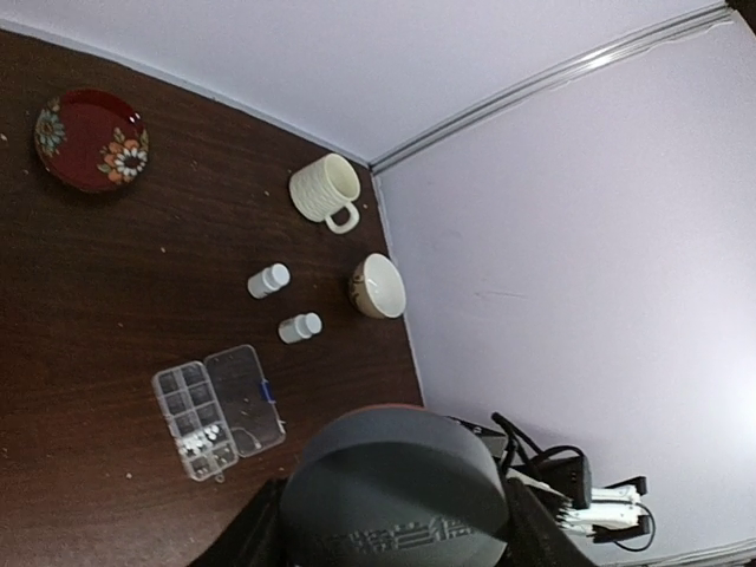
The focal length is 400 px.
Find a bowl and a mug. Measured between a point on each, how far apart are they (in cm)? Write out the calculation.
Bowl: pixel (390, 301), depth ~ 72.3 cm
Mug: pixel (324, 188), depth ~ 63.0 cm
Gap in the image plane ~ 21.6 cm
Depth gap = 72.3 - 63.0 = 9.3 cm
Distance = sqrt(gap in the image plane**2 + depth gap**2) = sqrt(21.6**2 + 9.3**2) = 23.5 cm
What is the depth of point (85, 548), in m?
0.250
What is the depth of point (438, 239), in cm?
88.5
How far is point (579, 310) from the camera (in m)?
0.702
